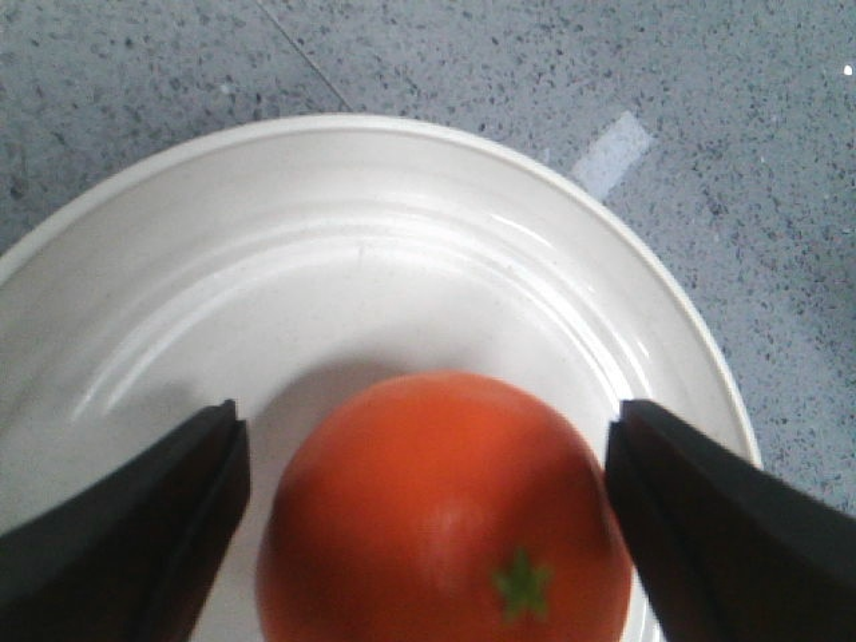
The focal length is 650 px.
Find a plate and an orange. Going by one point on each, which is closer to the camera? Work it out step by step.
Plate: at (361, 269), depth ≈ 16.9 cm
Orange: at (448, 516), depth ≈ 9.7 cm
Comparison: 9.7 < 16.9
Closer to the camera: orange
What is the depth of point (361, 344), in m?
0.167
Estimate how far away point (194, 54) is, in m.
0.164
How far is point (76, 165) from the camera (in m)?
0.148
